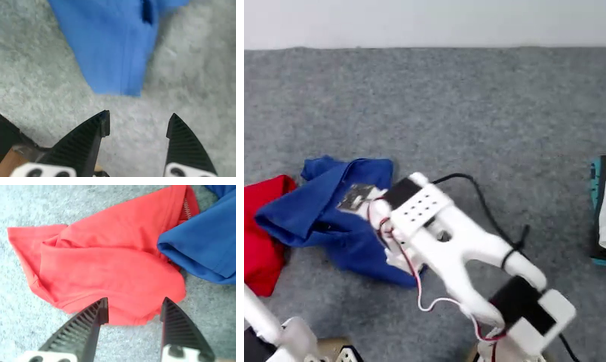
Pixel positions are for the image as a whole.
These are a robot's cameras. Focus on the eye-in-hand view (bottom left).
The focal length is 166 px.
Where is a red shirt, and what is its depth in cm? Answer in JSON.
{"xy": [107, 266], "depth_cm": 22.5}
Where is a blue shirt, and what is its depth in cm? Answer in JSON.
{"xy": [206, 247], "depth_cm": 18.7}
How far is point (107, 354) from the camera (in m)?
0.276
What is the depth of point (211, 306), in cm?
23.3
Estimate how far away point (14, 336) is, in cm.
31.1
